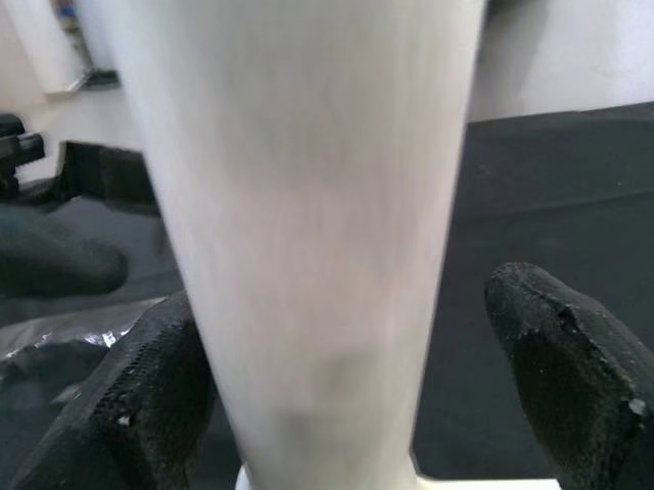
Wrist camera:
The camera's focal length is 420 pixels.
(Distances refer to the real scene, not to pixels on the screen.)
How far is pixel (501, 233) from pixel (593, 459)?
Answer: 306 millimetres
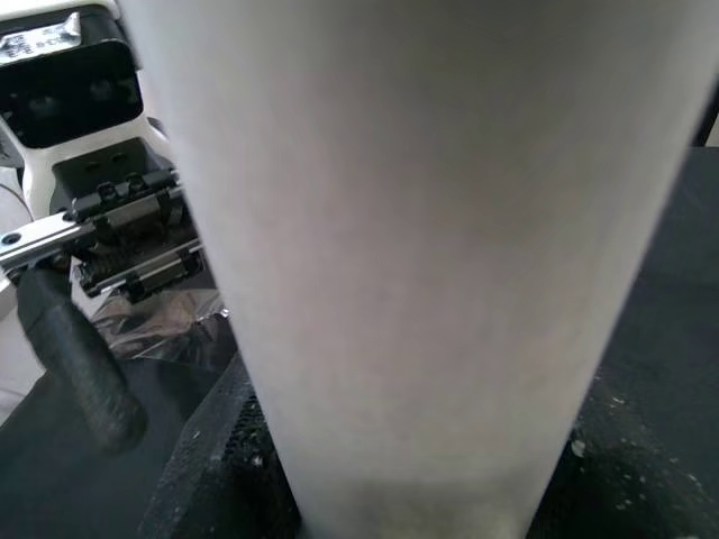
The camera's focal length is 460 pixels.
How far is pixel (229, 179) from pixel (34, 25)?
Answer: 160 millimetres
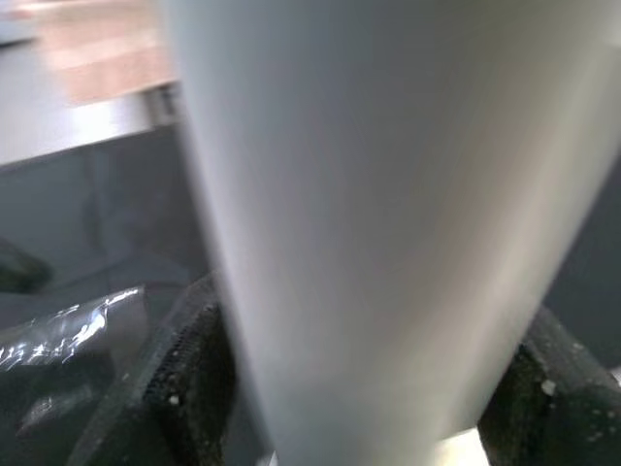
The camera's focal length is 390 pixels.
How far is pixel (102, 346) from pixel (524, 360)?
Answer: 231 millimetres
